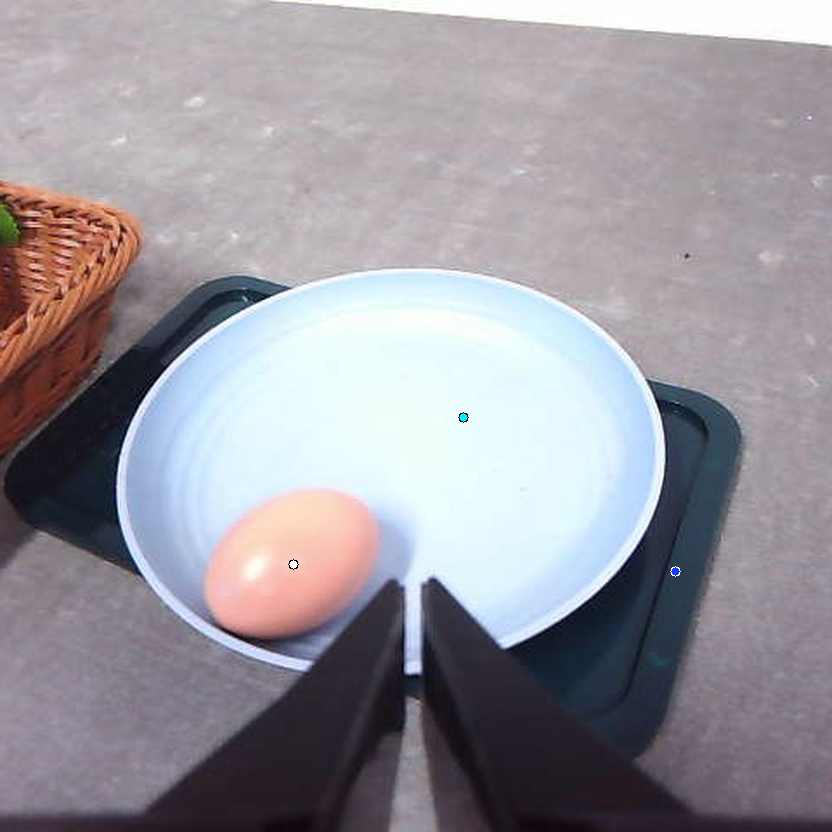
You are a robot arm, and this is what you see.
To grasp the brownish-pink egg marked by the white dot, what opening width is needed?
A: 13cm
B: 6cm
B: 6cm
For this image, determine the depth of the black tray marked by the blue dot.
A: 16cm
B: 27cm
B: 27cm
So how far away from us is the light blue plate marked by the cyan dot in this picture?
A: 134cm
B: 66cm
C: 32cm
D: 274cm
C: 32cm
